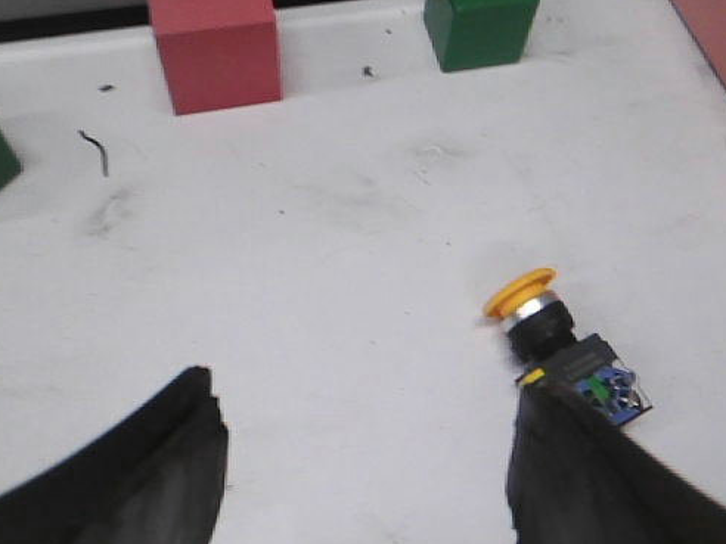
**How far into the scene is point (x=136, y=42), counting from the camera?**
About 424 mm.

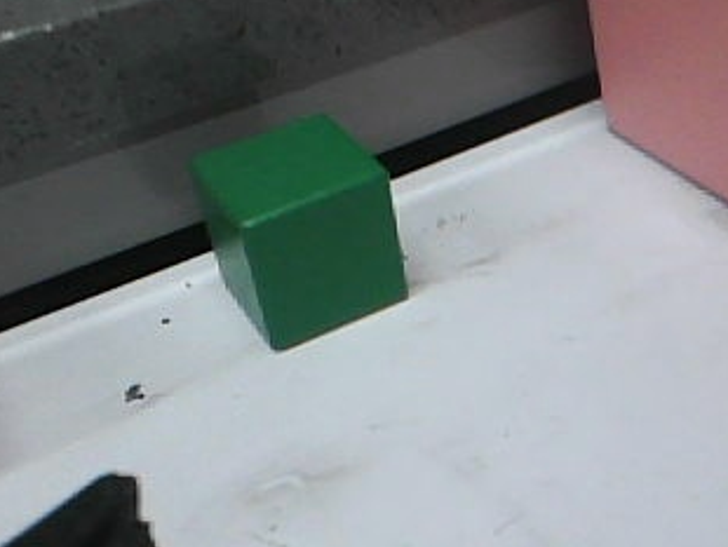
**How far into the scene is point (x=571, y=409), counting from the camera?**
About 324 mm.

